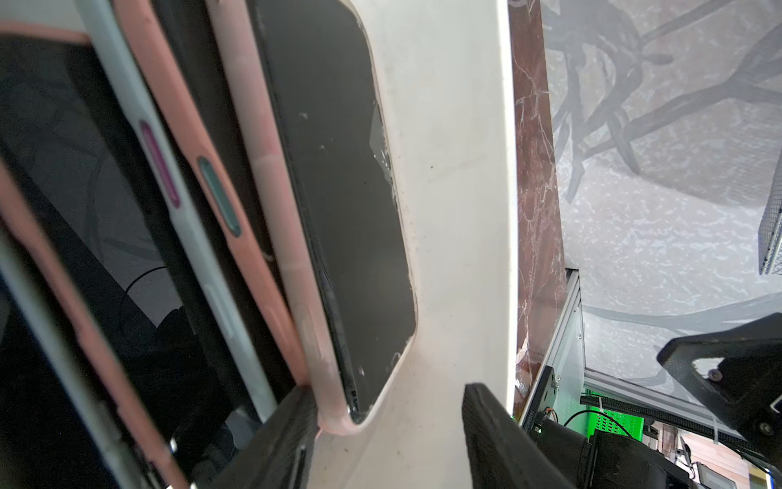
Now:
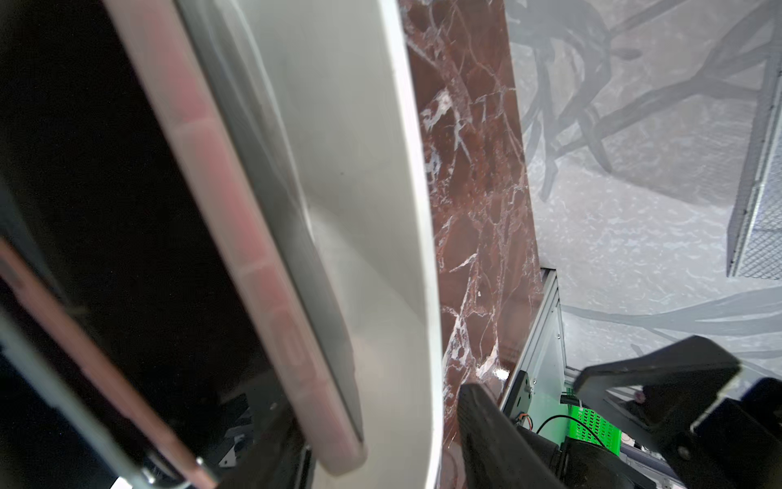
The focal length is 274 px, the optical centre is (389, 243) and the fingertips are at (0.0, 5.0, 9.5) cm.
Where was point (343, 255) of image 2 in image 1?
[420, 242]
